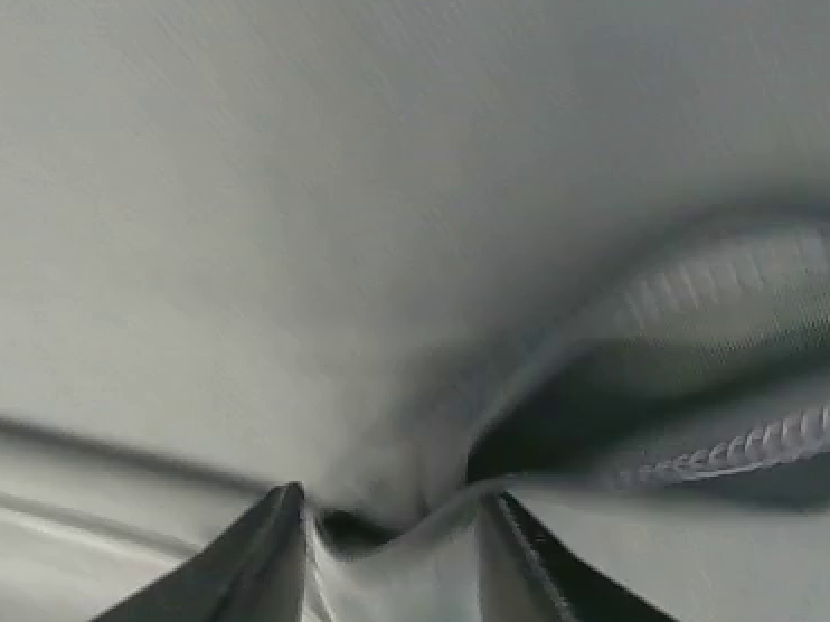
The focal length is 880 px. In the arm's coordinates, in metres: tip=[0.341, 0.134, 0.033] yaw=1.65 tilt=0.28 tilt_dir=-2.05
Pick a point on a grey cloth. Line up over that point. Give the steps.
Grey cloth: at (336, 182)
Spot straight below the gripper: (418, 411)
Gap right in the image: about -0.014 m
Gap up in the image: about 0.045 m
Image right, in the arm's axes = (cos(yaw), sin(yaw)) = (cos(1.65), sin(1.65)) = (-0.079, 0.997)
Image up, in the arm's axes = (-sin(yaw), cos(yaw)) = (-0.997, -0.079)
Move = gap right * image right + gap up * image up = -0.014 * (-0.079, 0.997) + 0.045 * (-0.997, -0.079) = (-0.044, -0.018) m
Target = tip + move = (0.341, 0.134) + (-0.044, -0.018) = (0.297, 0.116) m
Distance to move = sqrt((-0.044)^2 + (-0.018)^2) = 0.048 m
Lined up before moving (within 0.02 m)? 0.048 >= 0.02, so no
